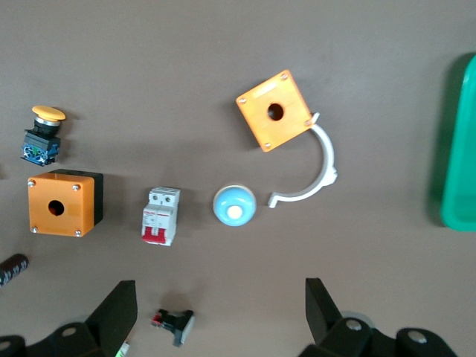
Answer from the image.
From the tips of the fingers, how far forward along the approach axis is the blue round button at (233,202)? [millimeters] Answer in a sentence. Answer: The remaining forward travel before the fingers are even with the blue round button at (233,202) is 248 millimeters.
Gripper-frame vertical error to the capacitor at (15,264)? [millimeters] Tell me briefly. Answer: Move 102 millimeters down.
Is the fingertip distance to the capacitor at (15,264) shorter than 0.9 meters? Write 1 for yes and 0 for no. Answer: 1
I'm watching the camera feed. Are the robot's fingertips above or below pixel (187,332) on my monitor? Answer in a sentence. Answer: The robot's fingertips appear above pixel (187,332) in the photo.
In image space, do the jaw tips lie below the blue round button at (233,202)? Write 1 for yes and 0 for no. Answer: 1.
